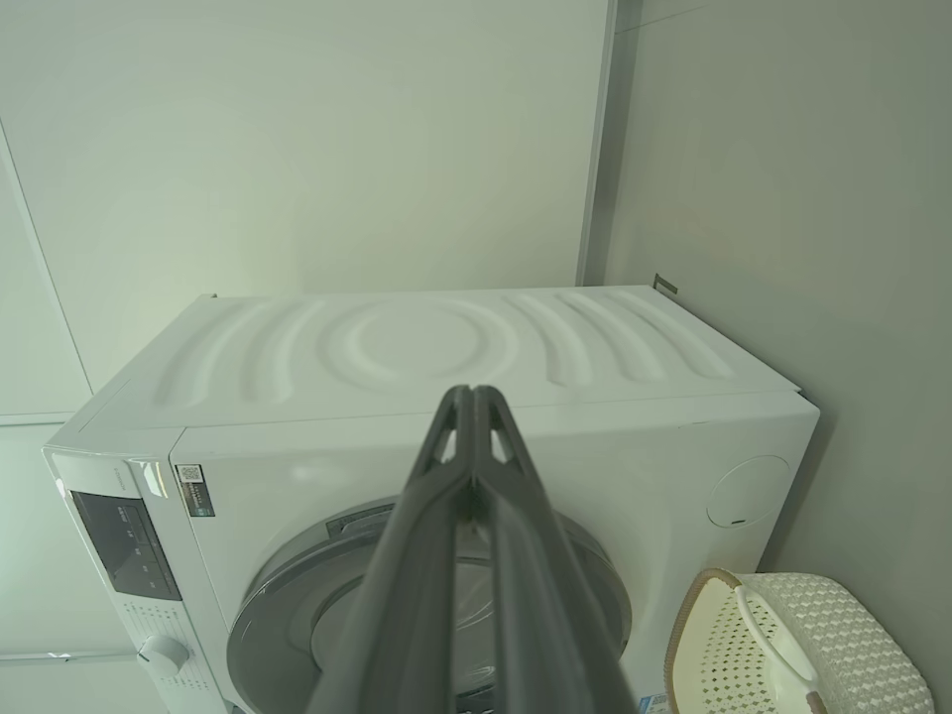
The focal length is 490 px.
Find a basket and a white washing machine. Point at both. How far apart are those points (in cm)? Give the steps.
Basket: pixel (771, 651), depth ≈ 45.7 cm
White washing machine: pixel (233, 457), depth ≈ 45.5 cm
Difference in the image plane ≈ 54.7 cm
Depth difference = 45.7 - 45.5 = 0.2 cm
Total distance = √(difference in the image plane² + depth difference²) = √(54.7² + 0.2²) = 54.7 cm
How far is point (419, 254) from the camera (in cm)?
107.7
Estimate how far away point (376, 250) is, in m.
1.06
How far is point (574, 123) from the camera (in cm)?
100.3
